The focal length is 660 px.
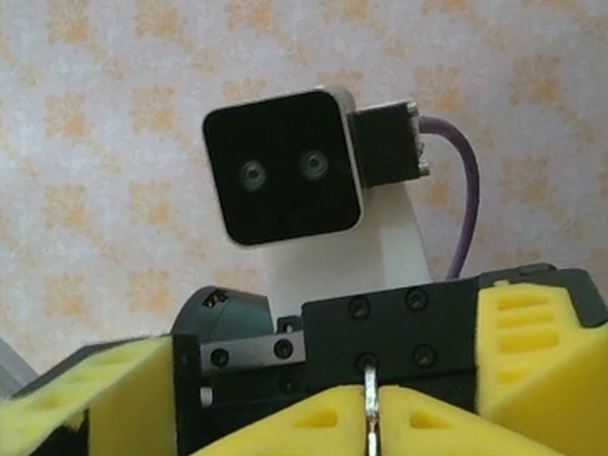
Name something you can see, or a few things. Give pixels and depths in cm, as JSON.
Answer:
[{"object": "thin silvery key", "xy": [371, 435], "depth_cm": 7.8}]

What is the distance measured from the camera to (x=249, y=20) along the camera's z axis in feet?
2.079

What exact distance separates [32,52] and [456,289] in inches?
25.02

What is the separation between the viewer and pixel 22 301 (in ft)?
2.437

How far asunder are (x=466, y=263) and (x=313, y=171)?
48.1cm

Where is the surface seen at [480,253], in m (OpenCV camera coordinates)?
(0.173, 0.025, 0.631)

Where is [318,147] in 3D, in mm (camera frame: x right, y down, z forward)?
(4, -23, 184)

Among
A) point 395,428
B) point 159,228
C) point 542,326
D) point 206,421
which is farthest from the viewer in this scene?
point 159,228

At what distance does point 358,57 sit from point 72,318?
0.409m

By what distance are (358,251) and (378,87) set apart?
1.452 feet

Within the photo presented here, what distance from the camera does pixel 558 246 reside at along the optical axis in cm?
61.5

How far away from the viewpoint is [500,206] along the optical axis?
2.030ft

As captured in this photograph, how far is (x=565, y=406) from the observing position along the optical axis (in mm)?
102

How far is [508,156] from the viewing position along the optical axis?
0.608m

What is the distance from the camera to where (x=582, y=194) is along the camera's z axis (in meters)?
0.601

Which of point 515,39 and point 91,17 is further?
point 91,17

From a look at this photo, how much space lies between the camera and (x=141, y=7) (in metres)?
0.654

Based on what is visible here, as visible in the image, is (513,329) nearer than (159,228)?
Yes
